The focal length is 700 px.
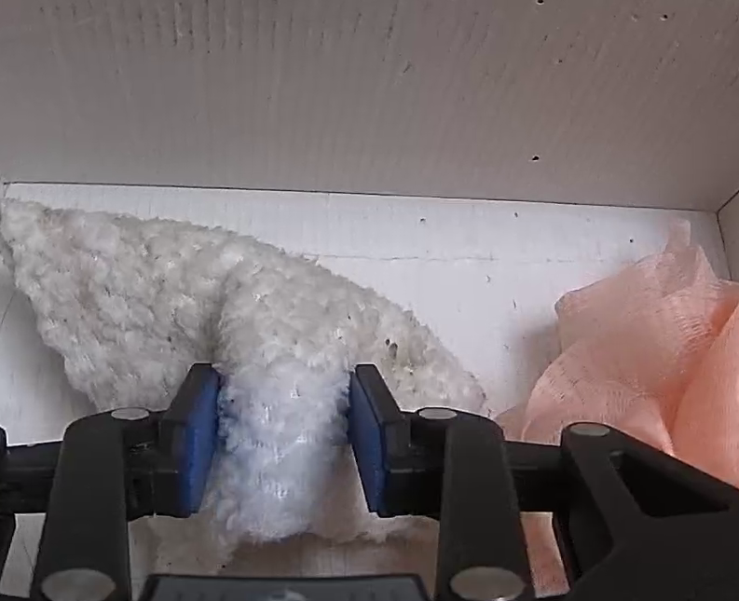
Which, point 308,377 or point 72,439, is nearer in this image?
point 72,439

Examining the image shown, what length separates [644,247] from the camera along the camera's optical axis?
246 mm

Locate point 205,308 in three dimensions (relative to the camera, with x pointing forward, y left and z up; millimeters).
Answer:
(153, 36, -2)

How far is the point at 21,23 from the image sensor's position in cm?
14.9

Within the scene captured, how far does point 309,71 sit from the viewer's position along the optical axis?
0.179m

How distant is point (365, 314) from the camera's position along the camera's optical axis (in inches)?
6.10

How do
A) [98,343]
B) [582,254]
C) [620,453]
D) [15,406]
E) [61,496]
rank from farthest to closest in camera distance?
[582,254]
[15,406]
[98,343]
[620,453]
[61,496]

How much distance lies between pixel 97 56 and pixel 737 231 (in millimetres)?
233

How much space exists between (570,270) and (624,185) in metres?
0.037

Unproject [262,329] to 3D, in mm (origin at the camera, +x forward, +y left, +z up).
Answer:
(139, 21, -6)

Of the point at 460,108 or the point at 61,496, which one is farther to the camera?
the point at 460,108

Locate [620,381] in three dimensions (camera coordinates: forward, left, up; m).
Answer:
(0.156, -0.059, -0.020)

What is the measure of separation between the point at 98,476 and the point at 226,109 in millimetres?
133

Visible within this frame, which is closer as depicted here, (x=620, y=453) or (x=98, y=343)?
(x=620, y=453)

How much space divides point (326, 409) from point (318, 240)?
0.101 metres

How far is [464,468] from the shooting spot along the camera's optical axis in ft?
0.291

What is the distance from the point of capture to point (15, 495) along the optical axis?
0.278 feet

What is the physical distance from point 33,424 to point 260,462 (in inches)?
3.97

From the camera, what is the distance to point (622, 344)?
0.158 metres

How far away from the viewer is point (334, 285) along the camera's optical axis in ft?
0.514

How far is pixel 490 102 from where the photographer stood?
19.4 centimetres

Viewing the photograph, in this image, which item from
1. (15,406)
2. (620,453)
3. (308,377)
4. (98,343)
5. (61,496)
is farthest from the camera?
(15,406)

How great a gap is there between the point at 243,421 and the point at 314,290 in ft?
0.120
